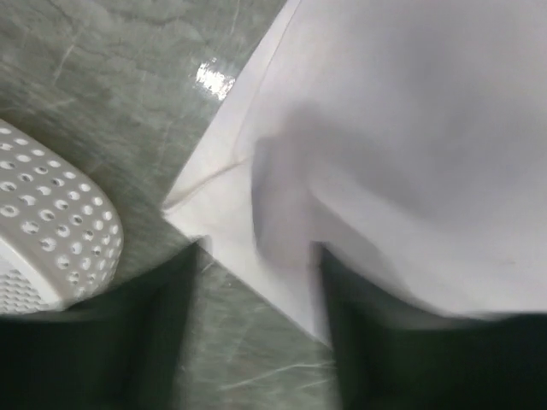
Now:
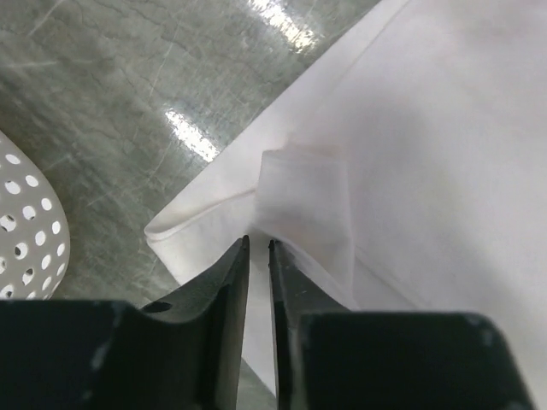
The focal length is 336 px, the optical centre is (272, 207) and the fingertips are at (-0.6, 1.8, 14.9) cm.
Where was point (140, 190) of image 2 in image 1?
[153, 178]
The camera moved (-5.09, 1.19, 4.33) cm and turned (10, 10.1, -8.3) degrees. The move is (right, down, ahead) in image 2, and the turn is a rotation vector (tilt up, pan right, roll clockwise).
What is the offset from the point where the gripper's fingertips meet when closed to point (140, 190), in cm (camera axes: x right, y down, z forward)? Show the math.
Same point in image 1: (153, 178)
Lens distortion: small
Without the rotation = (153, 178) rotated by (-10, -10.1, 8.3) degrees = (84, 214)
Disparity in x = 84 − 140 = -56 px
Pixels from centre = 84 − 272 = -188 px
Depth = (focal length × move right − pixels from centre × move ahead) / disparity = (336 × (-5.09) − (-188) × 4.33) / (-56) = (-1710.24 − (-814.04)) / (-56) = -896.2 / (-56) = 16.0 cm
Right of the camera = (x − centre x) × depth / focal length = (140 − 272) × 16.0 / 336 = -6.3 cm
Down from the camera = (y − centre y) × depth / focal length = (190 − 207) × 16.0 / 336 = -0.8 cm
Offset = (right, down, depth) − fingertips = (-6.3, -0.8, 16.0) − (-0.6, 1.8, 14.9) = (-5.7, -2.6, 1.1) cm
Would closing now pinch that exact spot? no
